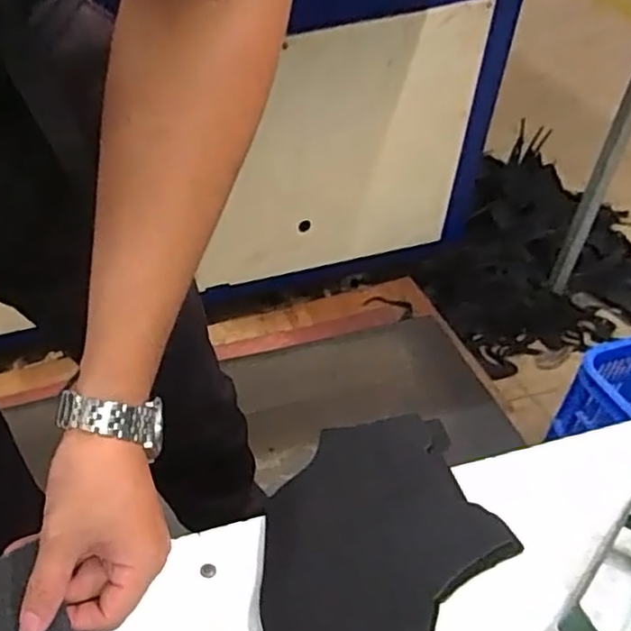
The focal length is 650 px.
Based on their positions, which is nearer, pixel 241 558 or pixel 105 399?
pixel 105 399

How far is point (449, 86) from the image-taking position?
5.138 feet

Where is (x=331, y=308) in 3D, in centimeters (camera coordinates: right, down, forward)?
(2.5, 0.1, 166.5)

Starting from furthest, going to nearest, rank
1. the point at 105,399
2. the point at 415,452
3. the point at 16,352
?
the point at 16,352
the point at 415,452
the point at 105,399

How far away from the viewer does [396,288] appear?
5.665 ft

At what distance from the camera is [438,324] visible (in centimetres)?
161.2

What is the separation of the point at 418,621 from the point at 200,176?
27.4 centimetres

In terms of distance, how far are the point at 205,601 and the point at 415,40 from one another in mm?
1319

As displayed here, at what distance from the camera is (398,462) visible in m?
0.462

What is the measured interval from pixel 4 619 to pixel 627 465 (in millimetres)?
543

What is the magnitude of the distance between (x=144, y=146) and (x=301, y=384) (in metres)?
1.066

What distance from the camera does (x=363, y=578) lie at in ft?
1.266

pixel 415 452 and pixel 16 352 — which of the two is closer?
pixel 415 452

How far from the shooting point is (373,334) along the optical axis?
5.078 ft

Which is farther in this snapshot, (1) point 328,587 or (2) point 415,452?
(2) point 415,452

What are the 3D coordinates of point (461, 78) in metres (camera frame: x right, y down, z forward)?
(0.270, -0.446, 1.576)

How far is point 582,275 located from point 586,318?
0.400ft

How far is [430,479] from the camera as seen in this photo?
17.91 inches

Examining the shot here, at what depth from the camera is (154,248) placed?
1.178 feet

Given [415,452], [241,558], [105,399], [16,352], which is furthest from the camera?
[16,352]

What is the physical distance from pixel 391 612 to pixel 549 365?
1392 millimetres

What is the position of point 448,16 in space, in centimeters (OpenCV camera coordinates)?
(22.5, -53.4, 150.2)

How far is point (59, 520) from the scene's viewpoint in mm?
331
